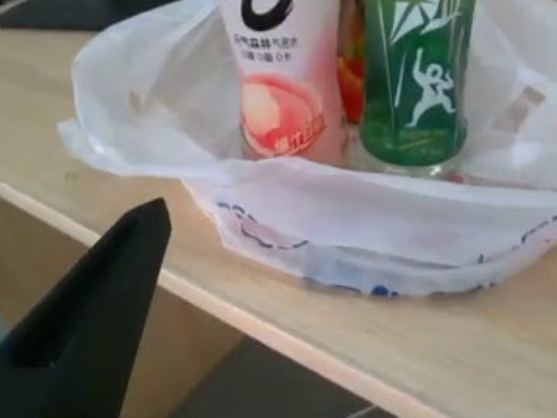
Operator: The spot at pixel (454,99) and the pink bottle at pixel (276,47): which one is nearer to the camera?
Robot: pink bottle at pixel (276,47)
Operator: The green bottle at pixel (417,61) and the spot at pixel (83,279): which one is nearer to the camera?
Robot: spot at pixel (83,279)
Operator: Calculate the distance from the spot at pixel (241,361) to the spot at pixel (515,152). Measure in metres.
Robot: 1.140
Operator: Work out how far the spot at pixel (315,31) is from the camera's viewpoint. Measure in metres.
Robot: 0.251
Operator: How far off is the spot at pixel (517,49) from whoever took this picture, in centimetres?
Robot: 30.2
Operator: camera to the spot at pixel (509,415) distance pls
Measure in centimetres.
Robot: 19.9
